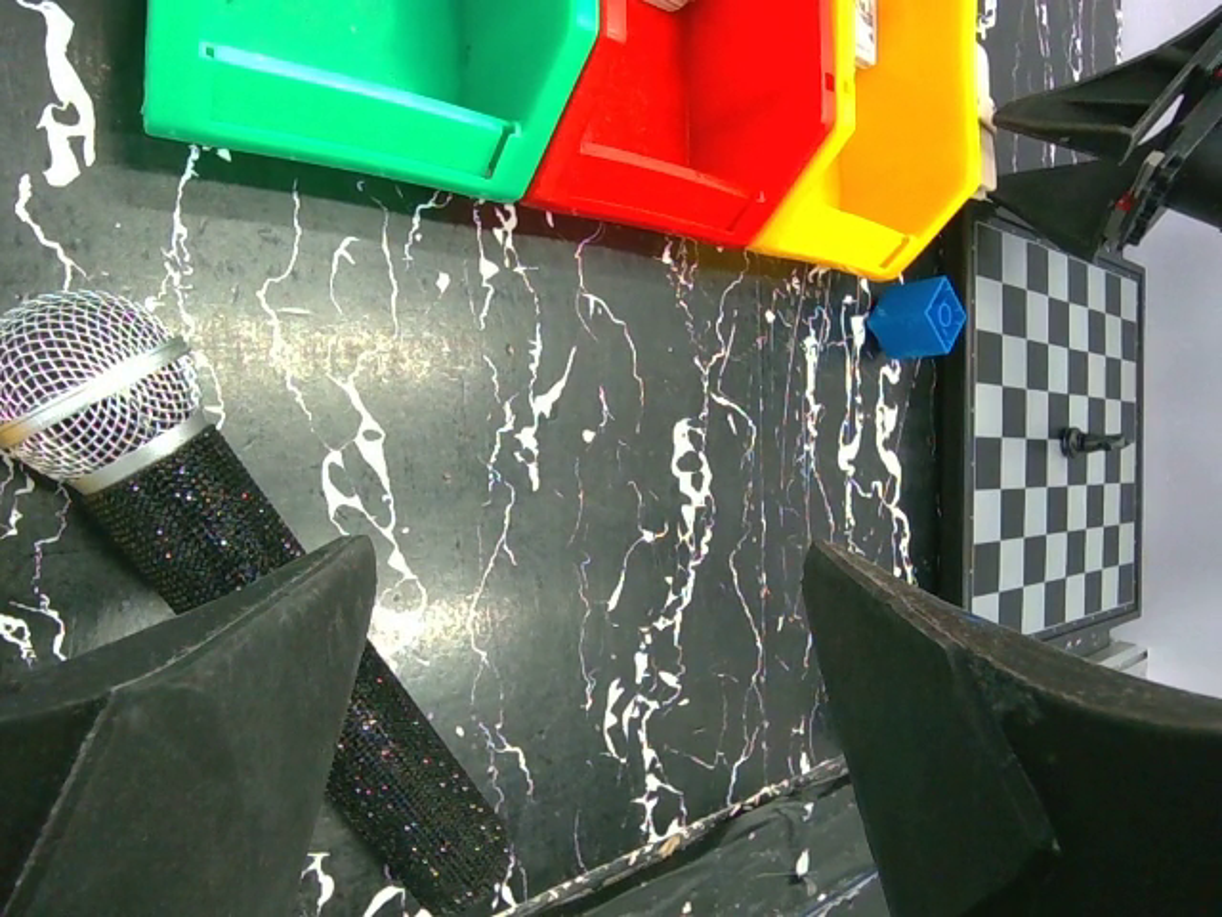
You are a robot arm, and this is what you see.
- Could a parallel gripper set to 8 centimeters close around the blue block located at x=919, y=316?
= Yes
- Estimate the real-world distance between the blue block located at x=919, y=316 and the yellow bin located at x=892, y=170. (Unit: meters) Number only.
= 0.081
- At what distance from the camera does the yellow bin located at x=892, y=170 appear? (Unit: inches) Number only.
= 16.0
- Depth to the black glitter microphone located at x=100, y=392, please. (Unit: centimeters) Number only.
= 18.0
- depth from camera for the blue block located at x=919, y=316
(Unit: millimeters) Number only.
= 420
